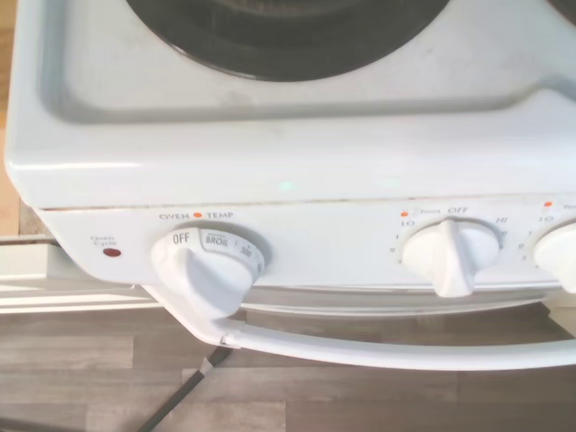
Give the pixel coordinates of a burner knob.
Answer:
(453, 256)
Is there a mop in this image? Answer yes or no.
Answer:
No.
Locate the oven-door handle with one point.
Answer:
(370, 348)
